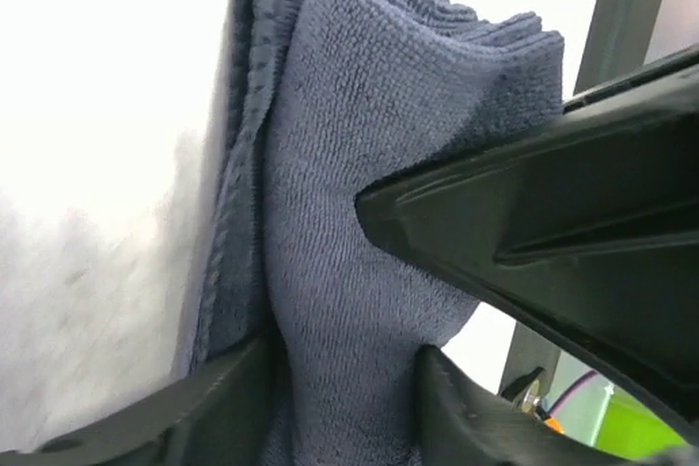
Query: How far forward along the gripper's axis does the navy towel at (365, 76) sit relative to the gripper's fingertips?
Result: 0.017 meters
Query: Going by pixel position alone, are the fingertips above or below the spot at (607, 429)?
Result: Above
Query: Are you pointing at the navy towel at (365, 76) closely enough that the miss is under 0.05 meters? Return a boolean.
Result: False
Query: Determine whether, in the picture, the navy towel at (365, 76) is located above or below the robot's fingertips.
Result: Above
